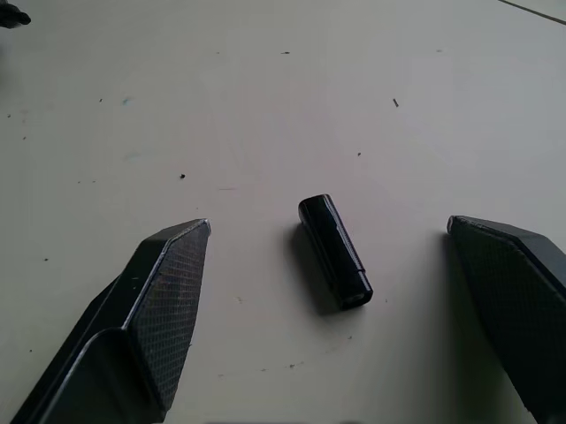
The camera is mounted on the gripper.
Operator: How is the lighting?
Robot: The lighting is dim and uneven, with soft shadows on the surface.
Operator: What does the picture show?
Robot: A small, glossy black cylindrical object lies on a pale, speckled surface between two dark gripper fingers.
Operator: I'm about to grab the object at (333, 252). How wide is it in m? Digits only.
Robot: 0.010
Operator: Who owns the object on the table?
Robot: The photo can't show who owns it.
